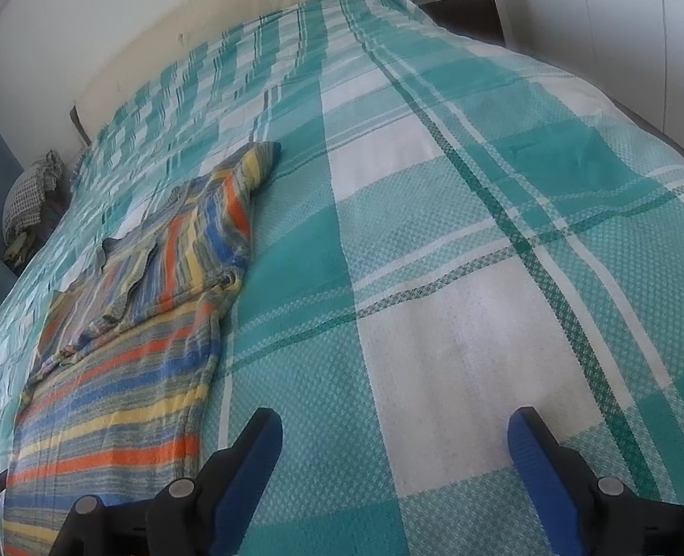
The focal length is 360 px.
the surface at [333, 9] range from camera: 117.2 cm
closest to lens, the surface at [124, 424] or the surface at [527, 309]: the surface at [527, 309]
depth at the surface at [433, 397]: 12.0 cm
the surface at [611, 425] distance from lens: 8.3 cm
the surface at [235, 192] camera depth: 28.1 cm
camera range to the surface at [584, 393]: 9.3 cm
